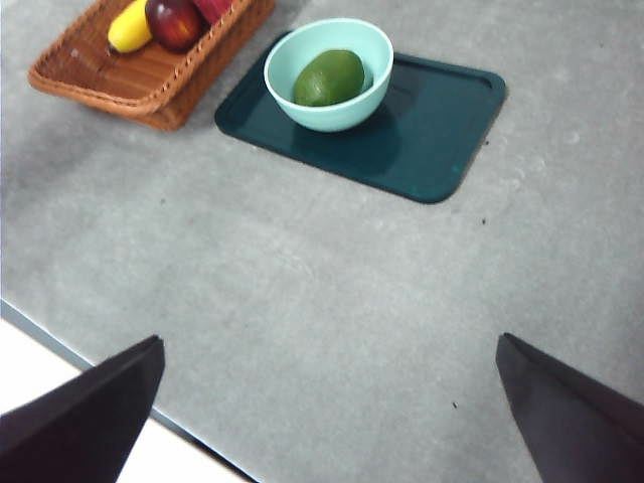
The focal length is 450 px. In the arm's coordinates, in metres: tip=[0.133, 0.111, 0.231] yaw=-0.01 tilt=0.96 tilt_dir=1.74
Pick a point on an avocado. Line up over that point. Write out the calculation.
Avocado: at (328, 78)
Going straight down, the gripper lands at: (404, 458)
Gap right in the picture ≈ -0.038 m
Gap up in the picture ≈ 0.305 m
Picture right, in the arm's axes = (cos(yaw), sin(yaw)) = (cos(-0.01), sin(-0.01)) = (1.000, -0.010)
Picture up, in the arm's axes = (-sin(yaw), cos(yaw)) = (0.010, 1.000)
Move = gap right × picture right + gap up × picture up = -0.038 × (1.000, -0.010) + 0.305 × (0.010, 1.000) = (-0.035, 0.305) m
New position = tip + move = (0.133, 0.111) + (-0.035, 0.305) = (0.098, 0.416) m
Length of the move = √((-0.035)² + 0.305²) = 0.307 m
Lined up before moving (within 0.02 m)? 0.307 ≥ 0.02, so no
